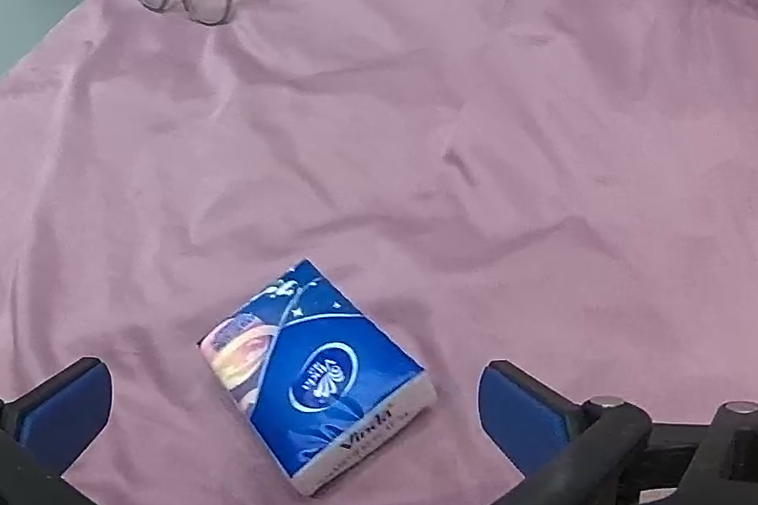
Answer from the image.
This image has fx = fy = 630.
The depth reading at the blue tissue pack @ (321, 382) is 0.189 m.
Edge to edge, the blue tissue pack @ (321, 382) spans 0.051 m.
